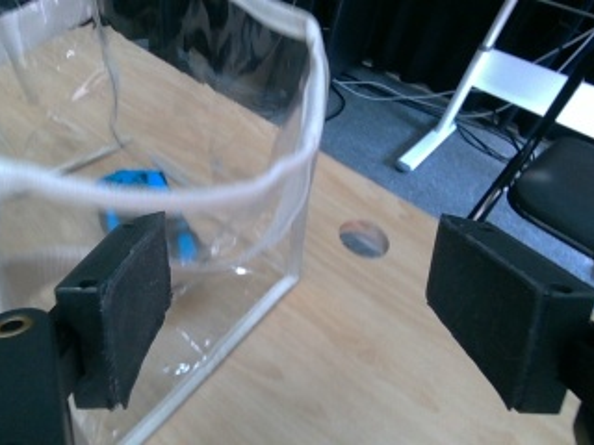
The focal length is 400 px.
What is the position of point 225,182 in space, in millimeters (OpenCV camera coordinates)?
(-75, -41, 413)

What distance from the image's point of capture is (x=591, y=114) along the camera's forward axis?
1.498m

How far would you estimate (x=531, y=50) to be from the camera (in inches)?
62.47

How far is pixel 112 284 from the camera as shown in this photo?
0.225 feet

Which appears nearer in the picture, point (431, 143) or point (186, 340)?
point (186, 340)

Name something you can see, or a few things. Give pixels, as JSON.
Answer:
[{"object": "blue toy car", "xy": [134, 178]}]

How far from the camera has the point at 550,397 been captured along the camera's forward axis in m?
0.080

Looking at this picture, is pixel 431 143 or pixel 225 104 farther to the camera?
pixel 431 143

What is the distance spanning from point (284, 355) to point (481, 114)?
6.389 ft

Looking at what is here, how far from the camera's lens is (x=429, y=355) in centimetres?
32.4

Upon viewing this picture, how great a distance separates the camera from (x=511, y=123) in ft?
6.259

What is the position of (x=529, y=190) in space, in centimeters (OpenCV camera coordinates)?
(46.5, -6.5, 85.4)

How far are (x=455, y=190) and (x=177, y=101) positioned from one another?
129.4 centimetres

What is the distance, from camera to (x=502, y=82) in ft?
5.119

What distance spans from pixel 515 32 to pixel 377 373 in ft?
5.578

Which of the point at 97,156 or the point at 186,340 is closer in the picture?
the point at 186,340

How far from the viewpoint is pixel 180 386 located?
0.861 feet

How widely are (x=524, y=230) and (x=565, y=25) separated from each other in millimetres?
723
